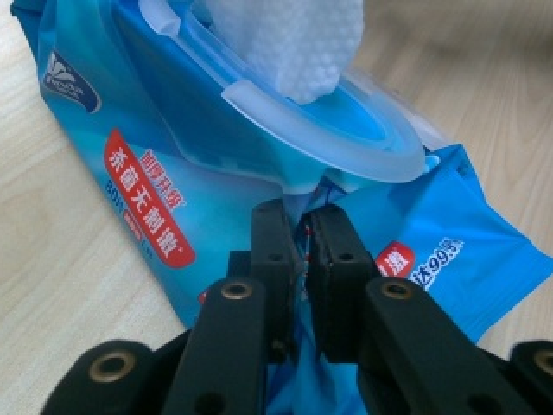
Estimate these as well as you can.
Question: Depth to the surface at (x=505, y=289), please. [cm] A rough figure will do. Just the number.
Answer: 14

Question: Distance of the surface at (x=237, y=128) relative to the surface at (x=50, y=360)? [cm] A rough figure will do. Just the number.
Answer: 10

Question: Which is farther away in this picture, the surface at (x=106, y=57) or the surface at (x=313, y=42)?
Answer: surface at (x=106, y=57)

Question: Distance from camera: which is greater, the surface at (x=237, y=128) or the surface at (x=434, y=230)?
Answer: surface at (x=434, y=230)

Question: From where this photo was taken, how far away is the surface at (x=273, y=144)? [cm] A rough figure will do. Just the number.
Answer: 9

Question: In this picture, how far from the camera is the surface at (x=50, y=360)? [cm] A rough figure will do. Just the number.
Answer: 12

